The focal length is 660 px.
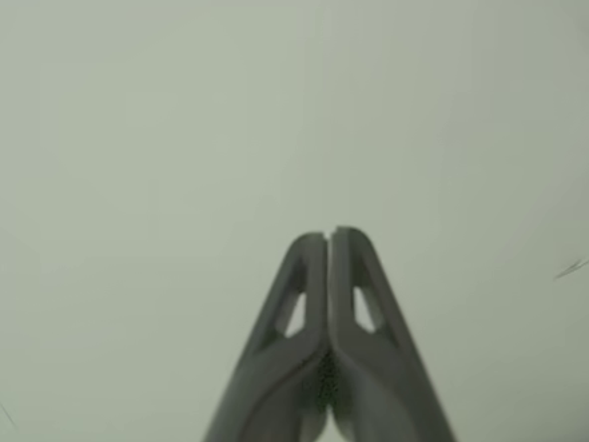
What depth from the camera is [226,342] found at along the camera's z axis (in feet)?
2.388

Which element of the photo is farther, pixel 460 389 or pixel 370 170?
pixel 460 389

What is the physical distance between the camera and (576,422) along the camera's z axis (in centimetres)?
84.8

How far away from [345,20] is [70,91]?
0.763 feet

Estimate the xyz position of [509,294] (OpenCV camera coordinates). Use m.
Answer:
(0.232, 0.080, 0.720)

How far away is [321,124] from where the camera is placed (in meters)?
0.588

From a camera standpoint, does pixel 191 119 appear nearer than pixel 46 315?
Yes

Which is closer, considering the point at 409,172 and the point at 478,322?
the point at 409,172

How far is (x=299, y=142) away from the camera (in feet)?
1.955

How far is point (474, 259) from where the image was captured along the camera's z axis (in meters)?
0.690

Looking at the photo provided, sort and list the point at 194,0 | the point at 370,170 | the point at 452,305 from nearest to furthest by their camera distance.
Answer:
the point at 194,0 → the point at 370,170 → the point at 452,305

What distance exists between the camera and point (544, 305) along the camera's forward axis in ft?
2.405

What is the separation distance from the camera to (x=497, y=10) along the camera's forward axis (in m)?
0.541

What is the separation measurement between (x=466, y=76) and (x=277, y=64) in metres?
0.163

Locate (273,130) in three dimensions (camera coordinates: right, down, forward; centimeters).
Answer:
(-1.9, -8.0, 58.7)

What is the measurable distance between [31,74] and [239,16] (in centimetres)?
17.5

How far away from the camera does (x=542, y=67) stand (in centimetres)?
57.2

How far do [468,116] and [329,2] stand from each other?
164mm

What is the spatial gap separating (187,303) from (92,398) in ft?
0.589

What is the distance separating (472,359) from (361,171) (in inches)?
11.68

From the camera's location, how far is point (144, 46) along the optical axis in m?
0.535

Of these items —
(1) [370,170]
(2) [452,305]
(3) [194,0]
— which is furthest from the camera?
(2) [452,305]

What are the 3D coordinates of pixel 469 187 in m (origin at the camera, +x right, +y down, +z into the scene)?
(0.167, -0.032, 0.637)
